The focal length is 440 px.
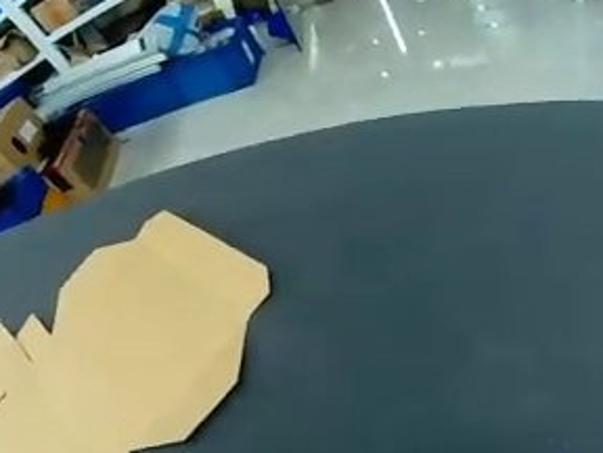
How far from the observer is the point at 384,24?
7.435 ft

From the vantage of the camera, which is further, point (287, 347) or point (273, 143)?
point (273, 143)

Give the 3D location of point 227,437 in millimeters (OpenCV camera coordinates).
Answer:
(-47, 144, 275)

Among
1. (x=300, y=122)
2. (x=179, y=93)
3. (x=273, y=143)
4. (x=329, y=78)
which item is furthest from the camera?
(x=179, y=93)

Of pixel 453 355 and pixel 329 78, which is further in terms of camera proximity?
pixel 329 78

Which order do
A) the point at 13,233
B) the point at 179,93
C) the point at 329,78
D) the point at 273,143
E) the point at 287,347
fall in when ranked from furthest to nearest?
1. the point at 179,93
2. the point at 329,78
3. the point at 13,233
4. the point at 273,143
5. the point at 287,347

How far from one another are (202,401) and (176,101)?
2256 millimetres

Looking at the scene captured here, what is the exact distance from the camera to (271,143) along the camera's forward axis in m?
0.485

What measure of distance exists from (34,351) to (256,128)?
5.461 feet

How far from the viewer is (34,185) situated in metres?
1.712

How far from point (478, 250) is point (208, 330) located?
0.220 m

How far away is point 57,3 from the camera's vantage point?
7.116ft

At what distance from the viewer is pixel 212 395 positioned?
0.978ft

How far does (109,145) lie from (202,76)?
2.073ft

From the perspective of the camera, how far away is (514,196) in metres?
0.335

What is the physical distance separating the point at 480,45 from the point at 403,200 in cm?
190.7

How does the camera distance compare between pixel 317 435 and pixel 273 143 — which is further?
pixel 273 143

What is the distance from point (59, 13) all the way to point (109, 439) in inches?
109.46

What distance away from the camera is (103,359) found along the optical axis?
355 millimetres

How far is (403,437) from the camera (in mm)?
242

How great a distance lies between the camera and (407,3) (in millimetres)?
2375

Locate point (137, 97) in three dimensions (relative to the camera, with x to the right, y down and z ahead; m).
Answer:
(-0.867, -0.754, 2.283)

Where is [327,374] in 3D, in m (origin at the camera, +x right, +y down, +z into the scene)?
(0.020, 0.098, 0.286)
